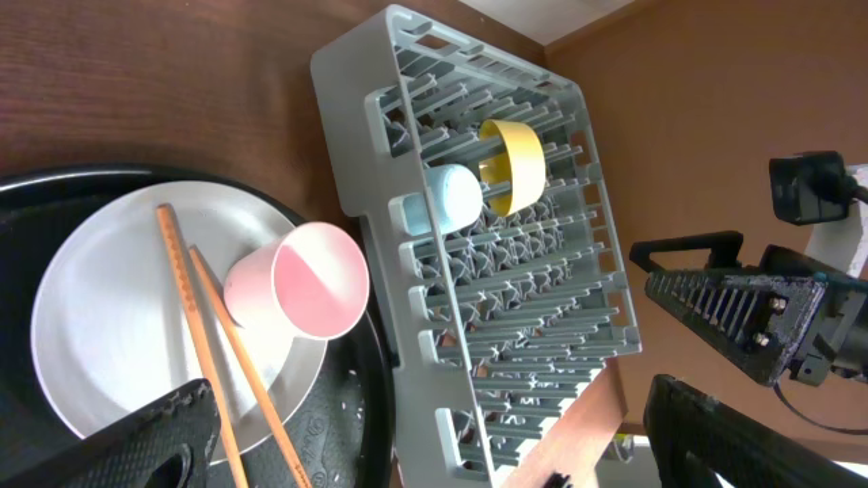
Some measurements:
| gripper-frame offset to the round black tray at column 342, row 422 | 7.9 cm left, 23.2 cm down, 20.2 cm forward |
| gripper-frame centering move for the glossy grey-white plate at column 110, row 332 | 19.5 cm left, 9.1 cm down |
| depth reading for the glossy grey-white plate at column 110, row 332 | 26.3 cm |
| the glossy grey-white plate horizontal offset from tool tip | 19.5 cm left |
